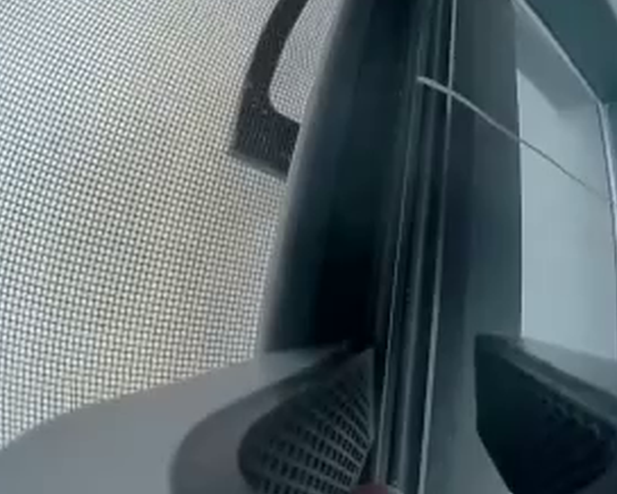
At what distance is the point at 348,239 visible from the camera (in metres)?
0.109

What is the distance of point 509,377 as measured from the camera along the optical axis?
0.075 m

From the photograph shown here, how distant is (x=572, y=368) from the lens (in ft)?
0.194

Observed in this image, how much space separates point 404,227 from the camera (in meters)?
0.109

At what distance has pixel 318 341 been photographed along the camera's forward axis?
107 millimetres

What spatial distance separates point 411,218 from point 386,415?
0.064 meters

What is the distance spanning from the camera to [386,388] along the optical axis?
105 mm

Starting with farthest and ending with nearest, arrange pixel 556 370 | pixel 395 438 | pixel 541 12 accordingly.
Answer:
pixel 541 12 > pixel 395 438 > pixel 556 370

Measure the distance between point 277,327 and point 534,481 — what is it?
79mm

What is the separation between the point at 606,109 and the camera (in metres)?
0.549

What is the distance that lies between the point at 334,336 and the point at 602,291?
2.154 feet

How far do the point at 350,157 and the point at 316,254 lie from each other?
0.108ft

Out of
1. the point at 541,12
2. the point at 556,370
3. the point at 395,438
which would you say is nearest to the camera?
the point at 556,370

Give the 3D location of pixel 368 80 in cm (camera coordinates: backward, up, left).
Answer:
(-10.9, 5.8, -1.9)

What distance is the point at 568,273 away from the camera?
17.50 inches

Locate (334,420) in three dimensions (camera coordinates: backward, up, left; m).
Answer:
(-0.081, -0.042, -0.004)

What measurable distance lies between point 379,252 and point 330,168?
3.1 centimetres

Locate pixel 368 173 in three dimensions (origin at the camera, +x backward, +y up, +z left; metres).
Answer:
(-0.110, 0.024, -0.019)

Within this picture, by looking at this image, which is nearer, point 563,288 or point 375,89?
point 375,89

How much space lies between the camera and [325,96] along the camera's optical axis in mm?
107

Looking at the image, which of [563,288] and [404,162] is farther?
[563,288]
